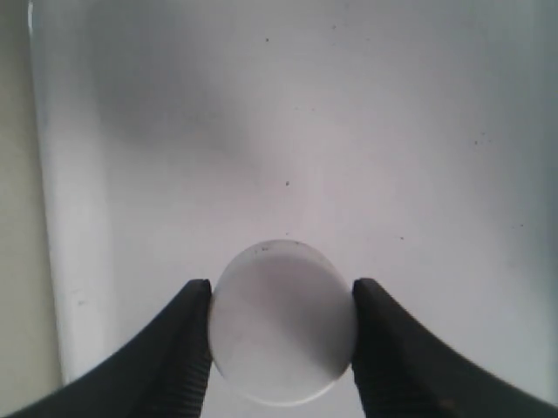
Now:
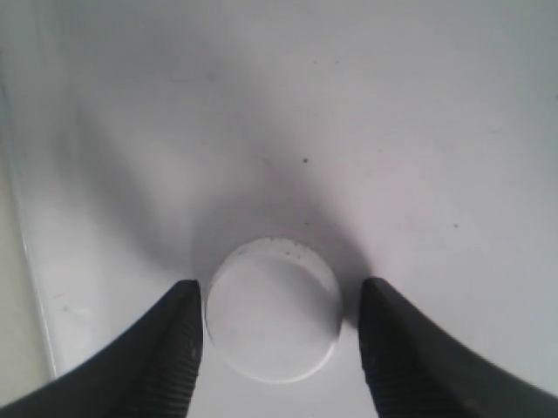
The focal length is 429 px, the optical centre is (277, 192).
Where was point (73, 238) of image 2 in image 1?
[97, 241]
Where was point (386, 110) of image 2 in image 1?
[350, 149]
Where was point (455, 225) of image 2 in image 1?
[399, 237]
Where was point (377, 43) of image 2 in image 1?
[343, 100]
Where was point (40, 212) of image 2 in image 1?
[71, 220]
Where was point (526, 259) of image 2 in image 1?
[450, 263]
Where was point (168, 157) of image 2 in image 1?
[181, 178]
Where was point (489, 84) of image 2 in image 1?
[423, 133]
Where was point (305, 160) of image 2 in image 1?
[288, 184]
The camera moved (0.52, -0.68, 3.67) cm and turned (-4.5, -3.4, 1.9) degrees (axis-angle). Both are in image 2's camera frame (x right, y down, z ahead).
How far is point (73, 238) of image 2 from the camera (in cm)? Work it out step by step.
Match in image 1: (97, 241)
Lens distortion: small
Corrected for the turn = (97, 241) rotated by (4.5, 3.4, -1.9) degrees = (128, 212)
Disparity in x = 128 - 73 = 55 px
Pixels from centre = 128 - 277 = -149 px
Depth = (focal length * move right - pixels from centre * move ahead) / disparity = (429 * 0.52 - (-149) * 3.67) / 55 = (223.08 - (-546.83)) / 55 = 769.91 / 55 = 14.0 cm
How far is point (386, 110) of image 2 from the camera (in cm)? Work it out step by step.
Match in image 1: (350, 149)
Lens distortion: small
Corrected for the turn = (350, 149) rotated by (4.5, 3.4, -1.9) degrees = (375, 111)
Disparity in x = 375 - 386 = -11 px
Pixels from centre = 375 - 277 = 98 px
Depth = (focal length * move right - pixels from centre * move ahead) / disparity = (429 * 0.52 - 98 * 3.67) / (-11) = (223.08 - 359.66) / (-11) = -136.58 / (-11) = 12.4 cm
